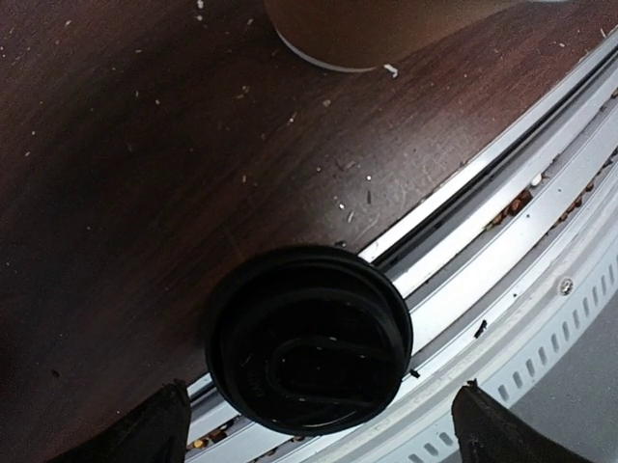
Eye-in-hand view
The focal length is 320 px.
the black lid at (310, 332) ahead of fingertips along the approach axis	2.8 cm
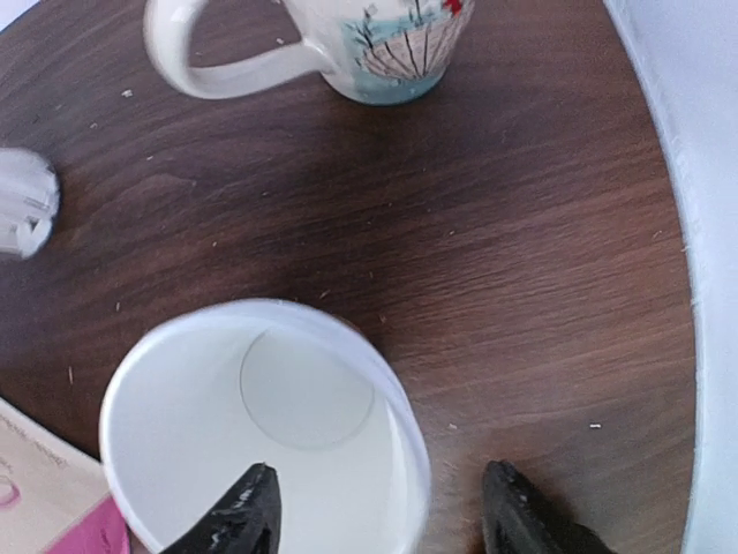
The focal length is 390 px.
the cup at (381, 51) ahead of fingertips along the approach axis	9.1 cm
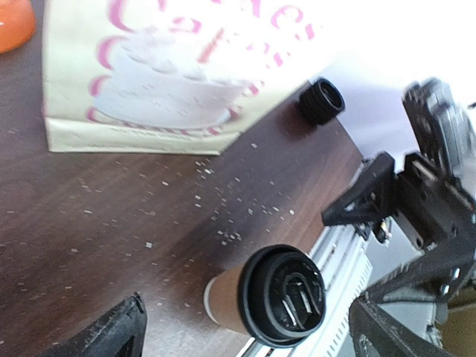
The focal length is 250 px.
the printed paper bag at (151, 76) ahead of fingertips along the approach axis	10.5 cm
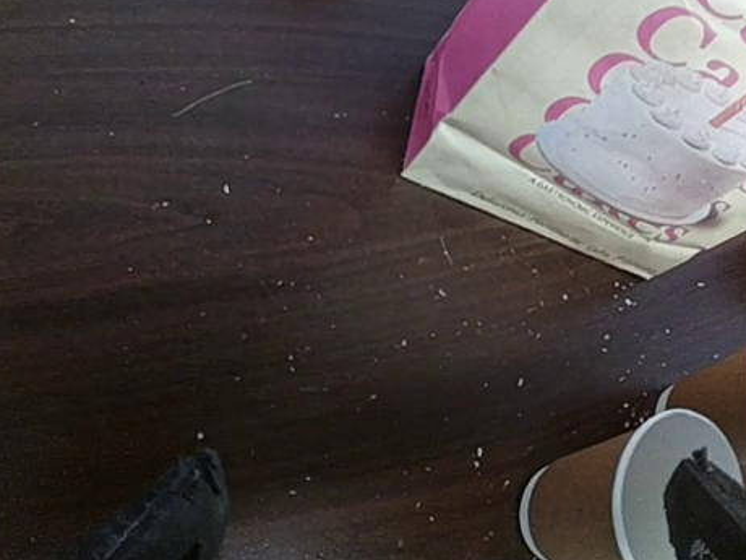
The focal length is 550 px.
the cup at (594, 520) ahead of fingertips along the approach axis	6.5 cm
